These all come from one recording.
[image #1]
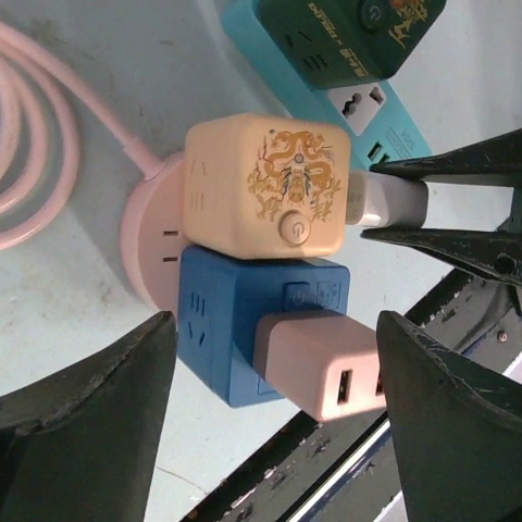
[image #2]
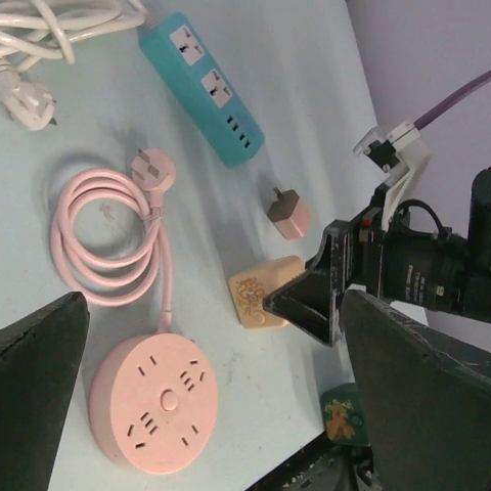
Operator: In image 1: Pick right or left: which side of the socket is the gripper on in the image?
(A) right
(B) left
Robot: (B) left
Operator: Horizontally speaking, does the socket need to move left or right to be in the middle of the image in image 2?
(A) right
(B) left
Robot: (A) right
